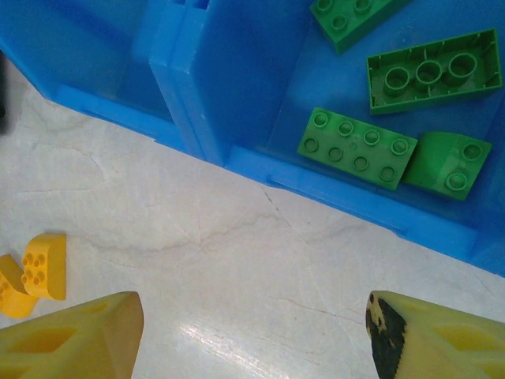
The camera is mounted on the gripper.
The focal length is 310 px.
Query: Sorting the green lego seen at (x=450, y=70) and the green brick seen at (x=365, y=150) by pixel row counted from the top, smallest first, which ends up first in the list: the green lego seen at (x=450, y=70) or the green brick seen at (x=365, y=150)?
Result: the green lego
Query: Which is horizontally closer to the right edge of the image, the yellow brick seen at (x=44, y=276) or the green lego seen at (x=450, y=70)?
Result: the green lego
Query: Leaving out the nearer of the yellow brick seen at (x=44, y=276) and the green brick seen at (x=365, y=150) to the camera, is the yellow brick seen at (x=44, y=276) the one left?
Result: yes
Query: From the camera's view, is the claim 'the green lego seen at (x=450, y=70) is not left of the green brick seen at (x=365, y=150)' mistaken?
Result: no
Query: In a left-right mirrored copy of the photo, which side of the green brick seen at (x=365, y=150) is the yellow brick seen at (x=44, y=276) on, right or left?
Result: right
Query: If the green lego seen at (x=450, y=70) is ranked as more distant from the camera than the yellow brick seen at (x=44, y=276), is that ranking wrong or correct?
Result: wrong
